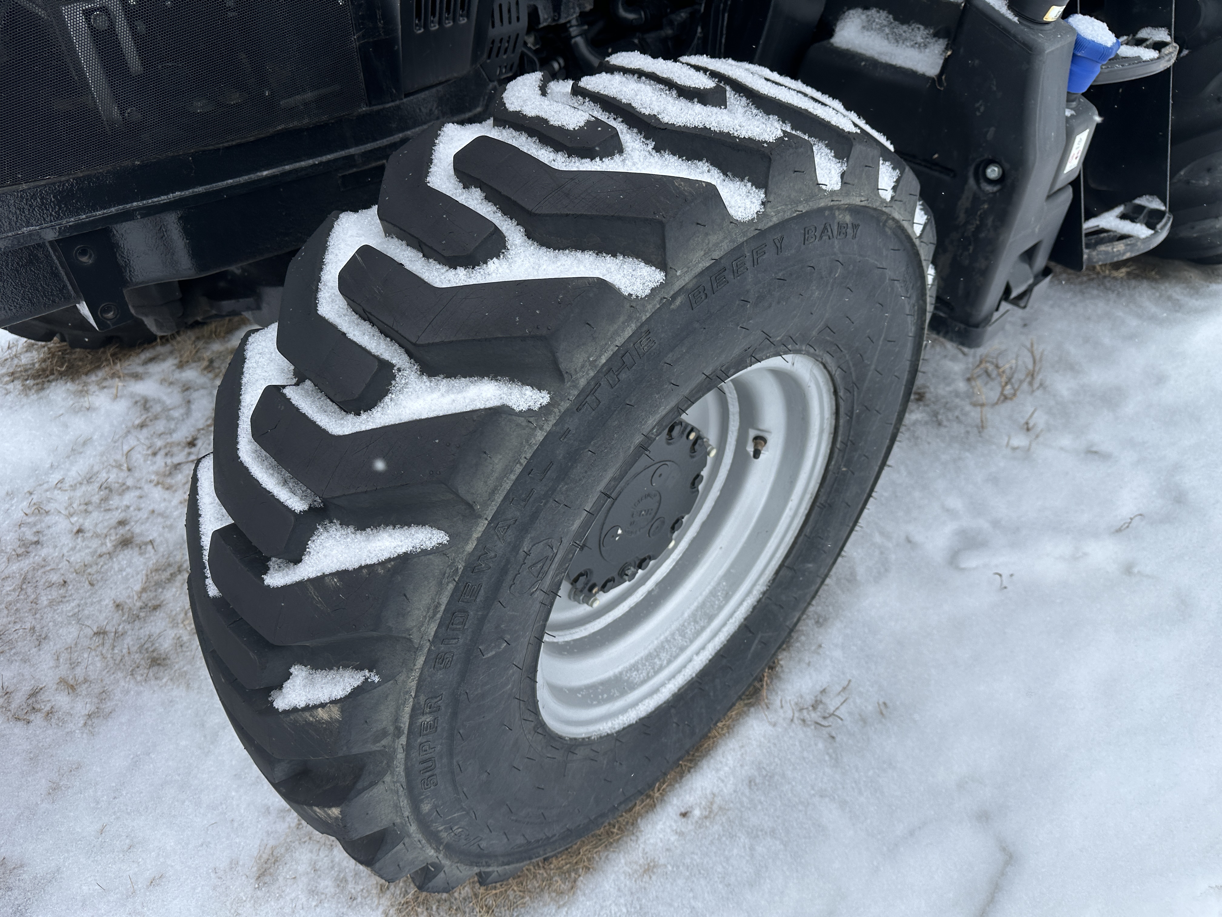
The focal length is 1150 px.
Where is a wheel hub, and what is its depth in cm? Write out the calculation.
Pixel: (694, 566)
Opposite edges: (559, 731), (815, 361)
Apparent span = sqrt((815 - 559)**2 + (731 - 361)**2) = 450 px
Physical span ~ 69.6 cm
Depth = focal length * physical span / apparent span = 1150 * 69.6 / 450 = 177.9 cm
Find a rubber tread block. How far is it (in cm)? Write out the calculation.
Pixel: (474, 317)
Opposite edges: (345, 297), (621, 310)
Apparent span = sqrt((621 - 345)**2 + (310 - 297)**2) = 276 px
Physical span ~ 28.0 cm
Depth = focal length * physical span / apparent span = 1150 * 28.0 / 276 = 116.7 cm
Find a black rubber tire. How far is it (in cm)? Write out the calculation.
Pixel: (535, 481)
Opposite edges: (285, 798), (816, 120)
Apparent span = sqrt((816 - 285)**2 + (798 - 120)**2) = 861 px
Physical span ~ 93.6 cm
Depth = focal length * physical span / apparent span = 1150 * 93.6 / 861 = 125.0 cm
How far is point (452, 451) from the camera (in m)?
1.144
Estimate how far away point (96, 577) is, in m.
2.220
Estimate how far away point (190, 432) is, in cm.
249.4
